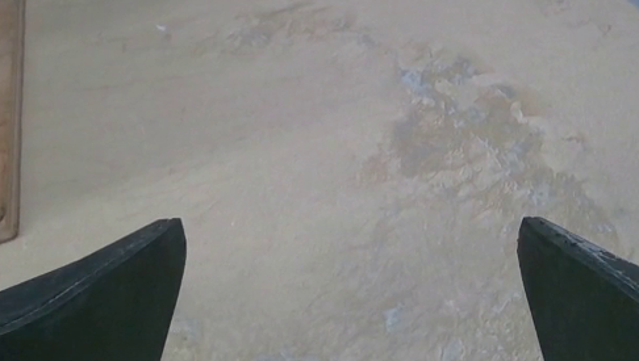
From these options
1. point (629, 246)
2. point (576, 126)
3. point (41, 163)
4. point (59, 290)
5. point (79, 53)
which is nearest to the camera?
point (59, 290)

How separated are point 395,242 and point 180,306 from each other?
10.0 centimetres

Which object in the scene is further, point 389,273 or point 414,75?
point 414,75

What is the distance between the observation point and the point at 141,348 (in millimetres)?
122

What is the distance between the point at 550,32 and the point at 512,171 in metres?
0.111

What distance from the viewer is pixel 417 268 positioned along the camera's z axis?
0.257 meters

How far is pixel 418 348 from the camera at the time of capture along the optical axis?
23.6 centimetres

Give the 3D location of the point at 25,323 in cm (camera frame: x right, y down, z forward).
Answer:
(-3.9, 1.9, 8.1)

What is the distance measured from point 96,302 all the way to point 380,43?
0.277m

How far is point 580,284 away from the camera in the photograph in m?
0.104

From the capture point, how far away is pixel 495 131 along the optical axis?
296 millimetres

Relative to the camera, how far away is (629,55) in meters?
0.315

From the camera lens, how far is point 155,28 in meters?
0.378

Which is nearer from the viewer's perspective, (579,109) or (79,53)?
(579,109)

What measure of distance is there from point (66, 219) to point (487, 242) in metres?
0.207

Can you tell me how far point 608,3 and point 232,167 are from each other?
10.05 inches

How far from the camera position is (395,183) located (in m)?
0.285

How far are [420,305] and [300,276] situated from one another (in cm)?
5.5

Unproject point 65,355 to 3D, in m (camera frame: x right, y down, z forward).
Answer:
(-0.038, 0.026, 0.091)

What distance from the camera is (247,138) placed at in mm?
314

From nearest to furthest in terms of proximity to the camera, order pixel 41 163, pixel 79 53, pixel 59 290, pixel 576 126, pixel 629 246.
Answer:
pixel 59 290 < pixel 629 246 < pixel 576 126 < pixel 41 163 < pixel 79 53

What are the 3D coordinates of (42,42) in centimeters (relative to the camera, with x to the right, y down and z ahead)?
(-18.2, -9.2, 38.2)

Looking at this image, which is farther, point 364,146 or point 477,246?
point 364,146
